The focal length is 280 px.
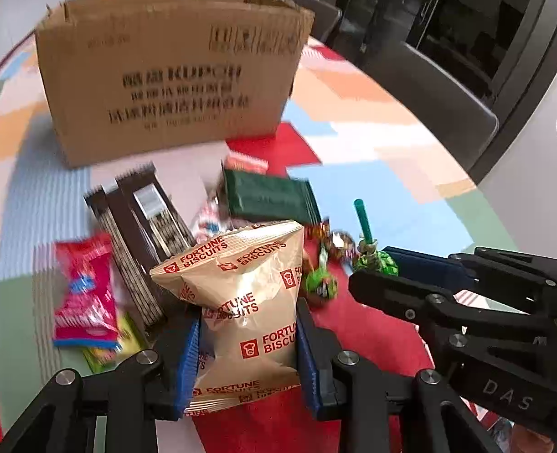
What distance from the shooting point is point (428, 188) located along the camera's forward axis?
0.345 metres

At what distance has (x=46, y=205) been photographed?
0.618 feet

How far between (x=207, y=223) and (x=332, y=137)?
21.9 centimetres

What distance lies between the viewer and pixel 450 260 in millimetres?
135

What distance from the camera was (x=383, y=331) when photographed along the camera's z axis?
0.671ft

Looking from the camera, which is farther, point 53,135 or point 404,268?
point 53,135

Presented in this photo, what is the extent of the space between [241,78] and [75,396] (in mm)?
254

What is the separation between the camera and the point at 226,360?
9.1 centimetres

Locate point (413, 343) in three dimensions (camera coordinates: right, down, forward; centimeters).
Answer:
(11.8, 9.7, 20.5)

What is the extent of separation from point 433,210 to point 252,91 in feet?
0.848

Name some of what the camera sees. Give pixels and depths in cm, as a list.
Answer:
- yellow-green packet [110,355]: 13.3 cm
- brown box [168,75]: 19.2 cm
- long dark brown bar [143,235]: 16.6 cm
- tan biscuit bag [246,299]: 9.6 cm

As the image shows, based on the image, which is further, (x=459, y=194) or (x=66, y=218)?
(x=459, y=194)

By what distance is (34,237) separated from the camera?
16.9 cm

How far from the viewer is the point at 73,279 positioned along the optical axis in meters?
0.134

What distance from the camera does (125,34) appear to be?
14.4 cm

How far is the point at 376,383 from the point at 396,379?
0.012 m

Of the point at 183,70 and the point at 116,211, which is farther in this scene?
the point at 183,70

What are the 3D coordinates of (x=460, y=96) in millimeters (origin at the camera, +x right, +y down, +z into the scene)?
(426, -297, 493)
